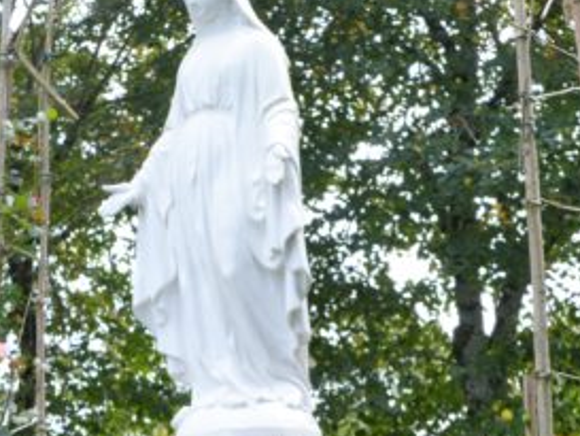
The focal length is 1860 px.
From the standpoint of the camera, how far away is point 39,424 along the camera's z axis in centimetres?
671

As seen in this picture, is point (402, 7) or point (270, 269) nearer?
point (270, 269)

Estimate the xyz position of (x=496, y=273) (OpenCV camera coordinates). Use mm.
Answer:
(1600, 429, 14521)

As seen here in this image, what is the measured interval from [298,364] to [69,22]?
10.9m

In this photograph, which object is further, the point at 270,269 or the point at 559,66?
the point at 559,66

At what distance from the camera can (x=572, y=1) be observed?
596cm

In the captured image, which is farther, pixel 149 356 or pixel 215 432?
pixel 149 356

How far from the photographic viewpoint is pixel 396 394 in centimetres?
1541

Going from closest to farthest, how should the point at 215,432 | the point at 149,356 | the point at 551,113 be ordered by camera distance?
1. the point at 215,432
2. the point at 551,113
3. the point at 149,356

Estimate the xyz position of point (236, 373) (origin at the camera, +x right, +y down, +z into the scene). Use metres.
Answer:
(-0.16, 0.46, 5.56)

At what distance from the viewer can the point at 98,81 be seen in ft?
54.6

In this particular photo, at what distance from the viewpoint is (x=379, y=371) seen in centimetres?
1541

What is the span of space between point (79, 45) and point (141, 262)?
35.2ft

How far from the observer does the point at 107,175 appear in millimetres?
15322

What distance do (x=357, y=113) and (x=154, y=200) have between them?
30.7 feet

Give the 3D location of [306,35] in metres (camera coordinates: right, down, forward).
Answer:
(0.14, -1.46, 14.89)

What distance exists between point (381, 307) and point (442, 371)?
2.46ft

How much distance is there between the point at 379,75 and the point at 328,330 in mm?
2207

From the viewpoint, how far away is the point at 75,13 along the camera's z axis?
16551mm

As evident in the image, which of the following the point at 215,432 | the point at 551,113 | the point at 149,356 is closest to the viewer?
the point at 215,432

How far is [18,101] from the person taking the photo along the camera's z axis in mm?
15516

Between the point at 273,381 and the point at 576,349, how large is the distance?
9.23 m

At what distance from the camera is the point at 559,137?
13223mm
